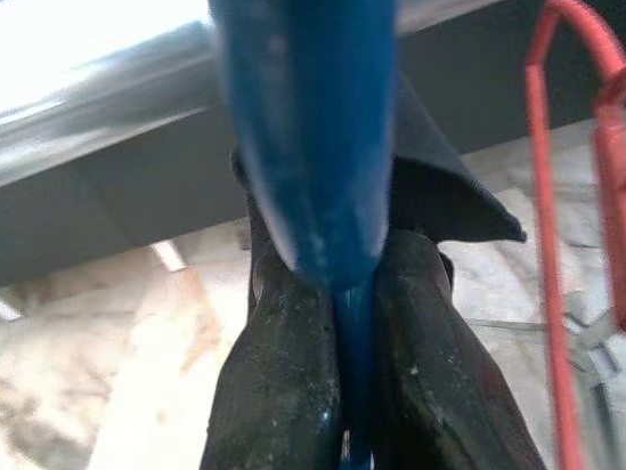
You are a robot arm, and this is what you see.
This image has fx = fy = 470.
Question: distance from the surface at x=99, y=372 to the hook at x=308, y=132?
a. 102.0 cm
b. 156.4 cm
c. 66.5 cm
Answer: a

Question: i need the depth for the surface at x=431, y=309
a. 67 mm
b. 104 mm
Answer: a

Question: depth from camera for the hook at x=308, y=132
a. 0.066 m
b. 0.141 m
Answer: a

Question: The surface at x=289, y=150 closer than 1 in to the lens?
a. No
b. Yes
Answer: a

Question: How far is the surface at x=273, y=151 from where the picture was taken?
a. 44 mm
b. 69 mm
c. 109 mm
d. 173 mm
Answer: b

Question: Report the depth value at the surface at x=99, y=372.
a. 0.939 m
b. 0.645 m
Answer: a

